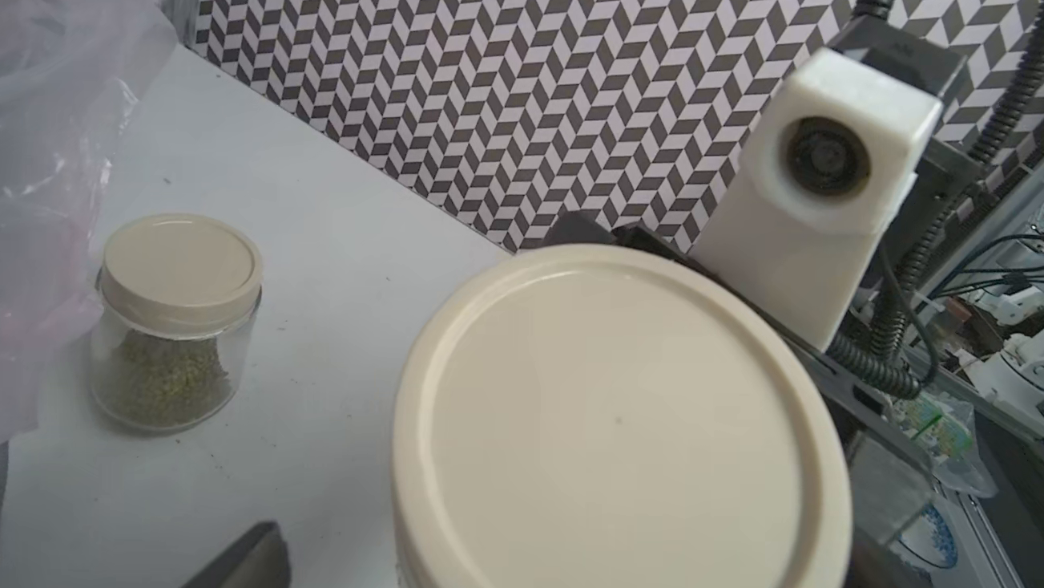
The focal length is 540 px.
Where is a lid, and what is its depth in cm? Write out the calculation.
Pixel: (619, 467)
Opposite edges: (394, 464), (844, 464)
Span in the image = 844 - 394 = 450 px
Real span ~ 6.8 cm
Distance from the camera = focal length * real span / span in the image = 540 * 6.8 / 450 = 8.2 cm
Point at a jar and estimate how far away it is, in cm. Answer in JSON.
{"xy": [181, 276], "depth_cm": 30.1}
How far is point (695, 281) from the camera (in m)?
0.10
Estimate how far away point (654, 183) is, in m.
0.67
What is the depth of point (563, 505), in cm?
7.7
